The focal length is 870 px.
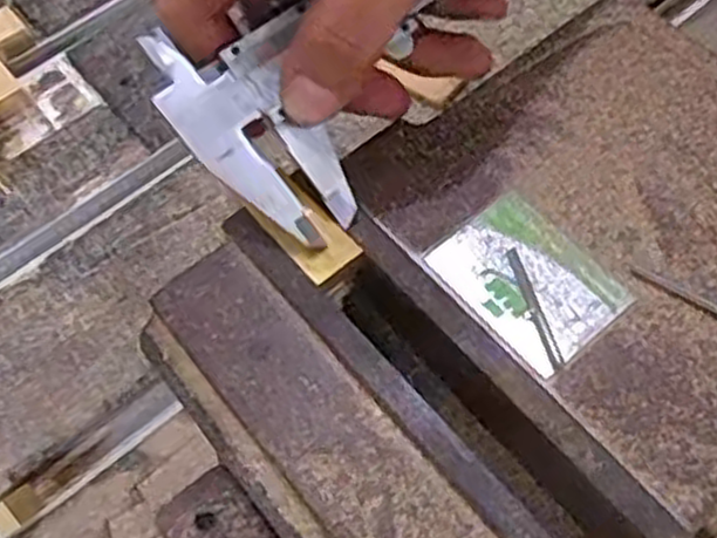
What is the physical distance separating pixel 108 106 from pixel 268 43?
207 mm

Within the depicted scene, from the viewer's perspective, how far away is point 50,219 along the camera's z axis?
40.8 cm

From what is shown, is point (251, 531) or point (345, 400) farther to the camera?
point (251, 531)

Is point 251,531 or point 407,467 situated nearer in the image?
point 407,467

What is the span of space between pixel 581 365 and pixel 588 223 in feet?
0.145

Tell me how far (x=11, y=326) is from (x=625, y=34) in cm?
27.1

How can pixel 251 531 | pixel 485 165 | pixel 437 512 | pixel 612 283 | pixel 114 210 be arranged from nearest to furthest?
pixel 437 512 → pixel 612 283 → pixel 485 165 → pixel 251 531 → pixel 114 210

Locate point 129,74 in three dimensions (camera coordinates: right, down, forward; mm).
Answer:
(-111, -96, 435)

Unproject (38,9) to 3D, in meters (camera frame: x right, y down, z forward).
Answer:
(-0.167, -0.136, 0.467)

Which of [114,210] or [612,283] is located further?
[114,210]

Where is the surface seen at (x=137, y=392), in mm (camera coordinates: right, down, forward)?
(-86, 48, 356)

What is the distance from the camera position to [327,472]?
0.223 meters

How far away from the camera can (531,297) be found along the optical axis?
0.779 feet

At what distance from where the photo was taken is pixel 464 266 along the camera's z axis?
0.803ft

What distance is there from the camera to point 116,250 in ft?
1.276

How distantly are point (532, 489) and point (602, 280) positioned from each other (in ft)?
0.214

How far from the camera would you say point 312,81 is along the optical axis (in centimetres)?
23.4

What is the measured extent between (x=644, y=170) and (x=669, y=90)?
33 millimetres

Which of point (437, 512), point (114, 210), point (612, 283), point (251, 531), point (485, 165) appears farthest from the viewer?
point (114, 210)

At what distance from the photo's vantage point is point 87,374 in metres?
0.360

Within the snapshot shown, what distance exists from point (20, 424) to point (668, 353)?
0.252 m

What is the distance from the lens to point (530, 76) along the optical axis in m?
0.275

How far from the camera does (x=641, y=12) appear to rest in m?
0.284
